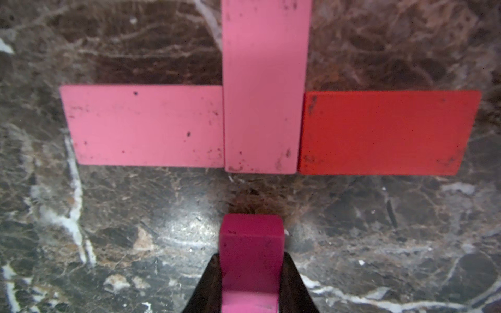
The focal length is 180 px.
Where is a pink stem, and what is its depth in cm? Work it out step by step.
Pixel: (264, 89)
Edge pixels: (222, 87), (304, 87)
Span in pixels = 304 − 222 = 82 px
Physical span ≈ 2.9 cm
Depth = focal length × physical span / span in pixels = 180 × 2.9 / 82 = 6.4 cm
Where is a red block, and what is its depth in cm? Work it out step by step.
Pixel: (387, 132)
Edge pixels: (389, 91), (389, 175)
Span in pixels = 175 − 91 = 84 px
Physical span ≈ 2.9 cm
Depth = focal length × physical span / span in pixels = 180 × 2.9 / 84 = 6.2 cm
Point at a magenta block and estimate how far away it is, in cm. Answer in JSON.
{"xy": [250, 238], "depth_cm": 7.7}
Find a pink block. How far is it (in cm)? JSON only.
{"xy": [143, 124], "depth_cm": 6.7}
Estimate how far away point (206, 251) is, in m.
0.099
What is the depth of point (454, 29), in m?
0.068
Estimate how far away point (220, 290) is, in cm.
8.3
